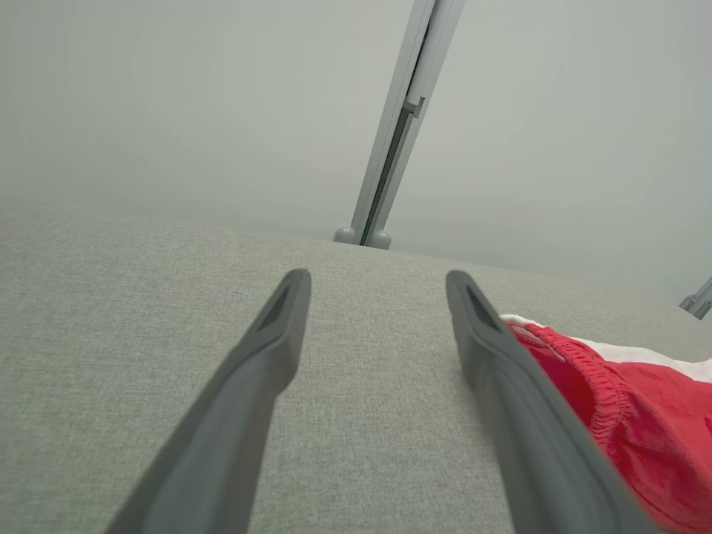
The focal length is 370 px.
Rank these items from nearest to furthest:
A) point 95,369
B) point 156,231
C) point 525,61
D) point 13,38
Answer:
point 95,369 → point 156,231 → point 13,38 → point 525,61

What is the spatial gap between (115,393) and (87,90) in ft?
1.69

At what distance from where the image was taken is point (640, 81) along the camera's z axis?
61.8 cm

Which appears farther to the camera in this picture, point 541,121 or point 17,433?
point 541,121

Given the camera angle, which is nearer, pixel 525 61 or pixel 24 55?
pixel 24 55

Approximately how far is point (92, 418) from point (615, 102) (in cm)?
86.3

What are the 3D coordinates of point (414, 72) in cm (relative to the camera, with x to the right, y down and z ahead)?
(9.6, -31.9, 57.7)

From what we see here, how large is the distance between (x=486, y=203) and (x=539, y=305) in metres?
0.38

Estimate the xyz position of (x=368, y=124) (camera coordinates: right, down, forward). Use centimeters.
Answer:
(2.2, -23.8, 60.3)

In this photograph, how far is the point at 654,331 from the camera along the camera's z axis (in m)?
0.41

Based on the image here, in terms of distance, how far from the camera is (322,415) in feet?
0.69

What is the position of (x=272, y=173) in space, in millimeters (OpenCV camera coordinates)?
(-140, -159, 624)

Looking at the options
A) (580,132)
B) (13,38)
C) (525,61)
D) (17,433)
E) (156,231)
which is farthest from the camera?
(580,132)

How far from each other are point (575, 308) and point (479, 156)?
14.45 inches

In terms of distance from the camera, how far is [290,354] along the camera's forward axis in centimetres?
8.4

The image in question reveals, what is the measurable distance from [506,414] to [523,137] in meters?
0.71

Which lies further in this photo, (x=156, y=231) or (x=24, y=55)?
(x=24, y=55)

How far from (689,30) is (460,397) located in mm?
823

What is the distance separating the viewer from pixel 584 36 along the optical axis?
1.847 ft

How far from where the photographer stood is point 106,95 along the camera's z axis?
1.732 ft

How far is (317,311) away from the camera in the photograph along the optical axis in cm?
28.7

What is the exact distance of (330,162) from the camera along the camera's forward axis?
630 mm

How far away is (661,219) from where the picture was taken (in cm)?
81.2
